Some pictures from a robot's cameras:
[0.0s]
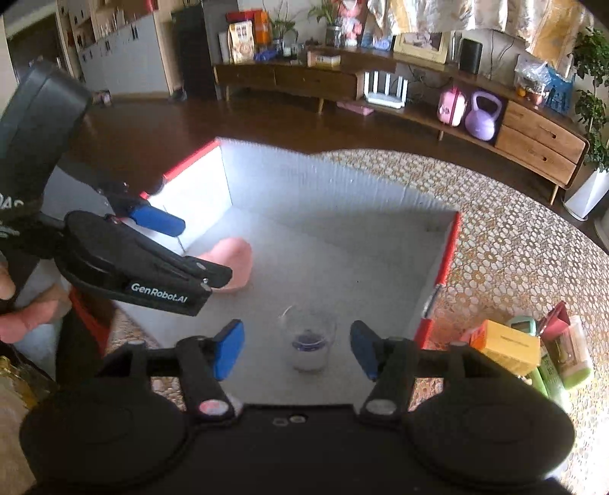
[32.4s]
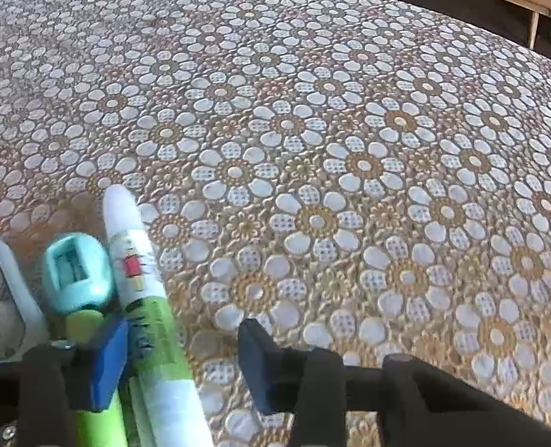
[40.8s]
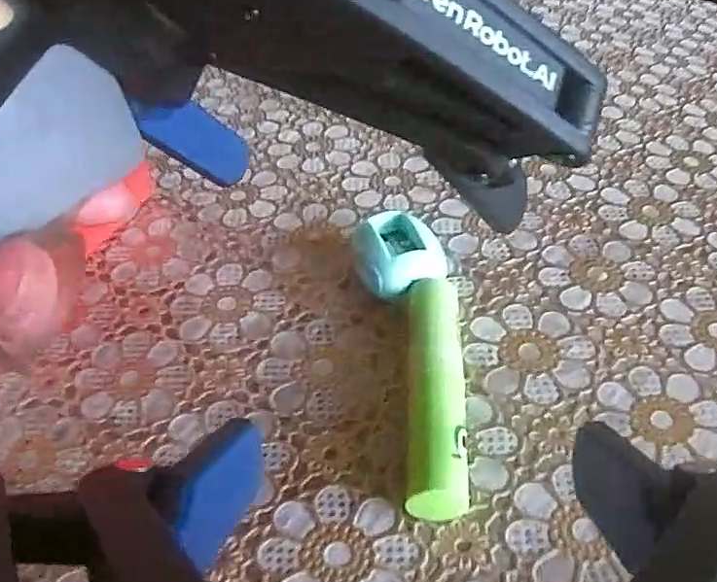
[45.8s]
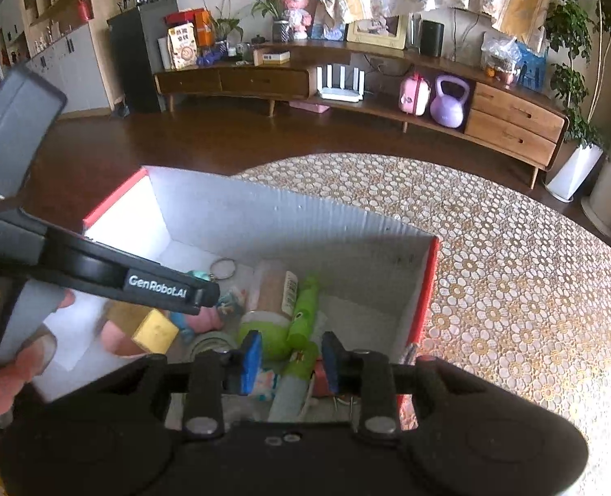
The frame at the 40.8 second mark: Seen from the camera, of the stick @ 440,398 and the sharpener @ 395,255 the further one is the sharpener.
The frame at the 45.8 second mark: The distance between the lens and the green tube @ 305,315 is 0.23 m.
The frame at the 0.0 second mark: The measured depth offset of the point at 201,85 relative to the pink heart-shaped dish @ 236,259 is 1.71 m.
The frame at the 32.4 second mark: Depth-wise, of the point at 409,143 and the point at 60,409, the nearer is the point at 60,409.
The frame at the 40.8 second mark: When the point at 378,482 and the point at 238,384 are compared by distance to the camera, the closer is the point at 378,482.
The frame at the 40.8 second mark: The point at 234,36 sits 0.13 m from the camera.
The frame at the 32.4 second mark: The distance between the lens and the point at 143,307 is 0.14 m.
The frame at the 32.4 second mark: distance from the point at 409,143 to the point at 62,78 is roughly 0.23 m
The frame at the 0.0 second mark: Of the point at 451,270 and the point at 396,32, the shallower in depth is the point at 451,270.
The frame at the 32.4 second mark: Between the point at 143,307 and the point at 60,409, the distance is 0.08 m.
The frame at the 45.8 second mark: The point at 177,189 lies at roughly 0.28 m from the camera.
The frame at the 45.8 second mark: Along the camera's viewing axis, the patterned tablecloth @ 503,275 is 0.31 m out.
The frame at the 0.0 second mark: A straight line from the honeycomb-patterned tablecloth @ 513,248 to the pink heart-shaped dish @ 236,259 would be 0.38 m long.
